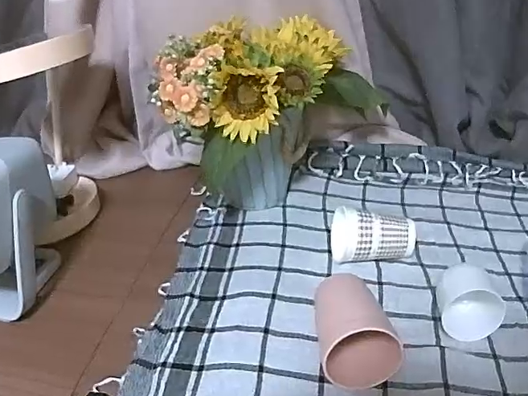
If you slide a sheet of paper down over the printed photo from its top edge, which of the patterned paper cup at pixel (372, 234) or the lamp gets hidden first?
the lamp
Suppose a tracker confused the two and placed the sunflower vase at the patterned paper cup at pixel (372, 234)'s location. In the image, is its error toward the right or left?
right
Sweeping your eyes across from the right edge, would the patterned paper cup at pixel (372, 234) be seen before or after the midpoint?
before
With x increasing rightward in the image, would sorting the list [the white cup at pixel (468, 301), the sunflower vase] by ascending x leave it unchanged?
no
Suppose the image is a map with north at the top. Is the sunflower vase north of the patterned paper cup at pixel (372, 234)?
yes
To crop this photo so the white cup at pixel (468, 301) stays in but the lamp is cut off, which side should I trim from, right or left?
left
